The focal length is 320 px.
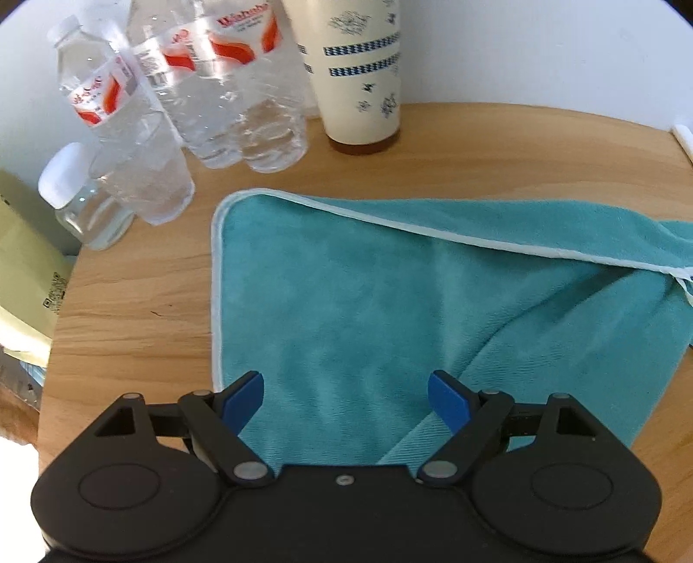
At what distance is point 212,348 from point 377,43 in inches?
8.85

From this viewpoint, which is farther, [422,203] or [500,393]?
[422,203]

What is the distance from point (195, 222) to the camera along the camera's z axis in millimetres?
251

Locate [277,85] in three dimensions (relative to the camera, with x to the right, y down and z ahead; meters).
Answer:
(-0.051, -0.153, 0.198)

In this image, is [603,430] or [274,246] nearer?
[603,430]

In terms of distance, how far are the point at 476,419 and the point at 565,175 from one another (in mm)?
238

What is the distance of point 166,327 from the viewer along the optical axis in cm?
21.0

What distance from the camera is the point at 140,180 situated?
8.25 inches

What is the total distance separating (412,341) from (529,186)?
0.511 feet

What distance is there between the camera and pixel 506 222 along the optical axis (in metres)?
0.20

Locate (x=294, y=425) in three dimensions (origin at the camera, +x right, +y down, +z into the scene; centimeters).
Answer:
(-2.8, 7.0, 16.3)

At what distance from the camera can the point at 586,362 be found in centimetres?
14.7

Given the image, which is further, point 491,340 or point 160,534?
point 491,340

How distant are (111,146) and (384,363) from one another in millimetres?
283

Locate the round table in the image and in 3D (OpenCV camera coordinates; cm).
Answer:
(130, 303), at (-18.1, 0.7, 22.6)

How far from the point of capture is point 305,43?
6.42 inches

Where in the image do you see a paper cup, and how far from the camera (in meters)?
(359, 73), 0.180 meters

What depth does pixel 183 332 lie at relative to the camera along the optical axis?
8.08 inches

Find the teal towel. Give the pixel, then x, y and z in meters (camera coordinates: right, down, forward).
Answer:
(390,303), at (0.025, 0.005, 0.187)

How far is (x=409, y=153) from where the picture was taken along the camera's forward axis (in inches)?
9.62
